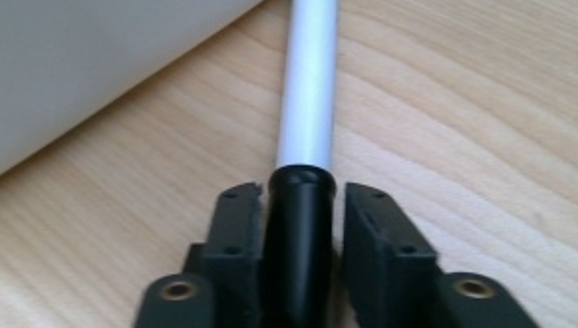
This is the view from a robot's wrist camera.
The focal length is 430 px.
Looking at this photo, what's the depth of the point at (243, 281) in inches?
2.6 inches
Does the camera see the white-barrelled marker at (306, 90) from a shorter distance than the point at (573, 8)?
Yes
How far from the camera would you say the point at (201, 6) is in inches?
4.6 inches
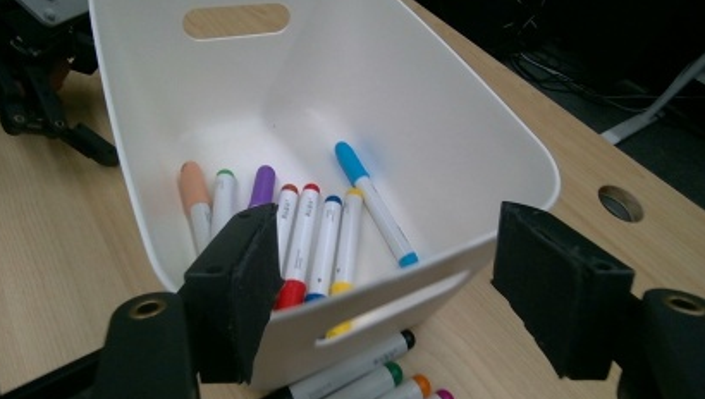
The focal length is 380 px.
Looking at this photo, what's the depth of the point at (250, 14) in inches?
18.9 inches
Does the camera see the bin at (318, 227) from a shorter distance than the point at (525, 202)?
No
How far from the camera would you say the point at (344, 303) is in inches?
4.9 inches
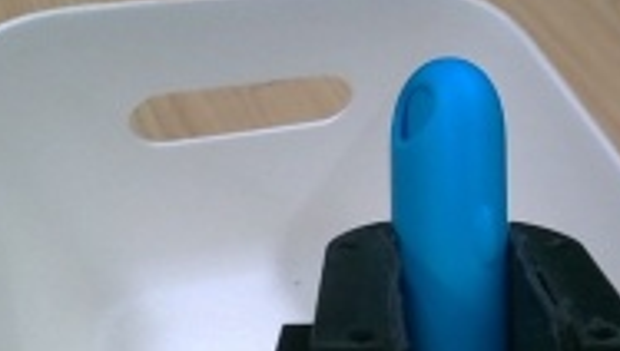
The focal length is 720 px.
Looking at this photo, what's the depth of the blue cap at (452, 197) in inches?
3.8 inches
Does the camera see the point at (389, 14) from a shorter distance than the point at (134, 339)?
Yes
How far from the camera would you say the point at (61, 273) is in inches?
11.0 inches
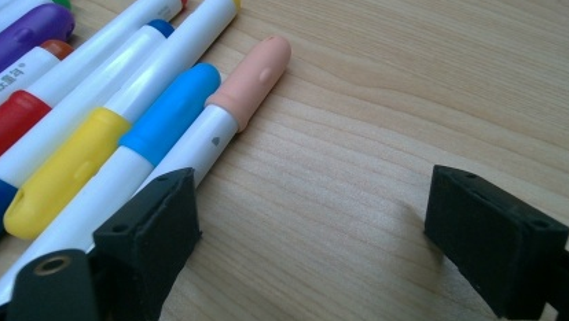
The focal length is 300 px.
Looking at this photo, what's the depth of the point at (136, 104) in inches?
4.1 inches
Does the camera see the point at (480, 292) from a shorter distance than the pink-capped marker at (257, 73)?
Yes
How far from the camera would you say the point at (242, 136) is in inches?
4.7 inches
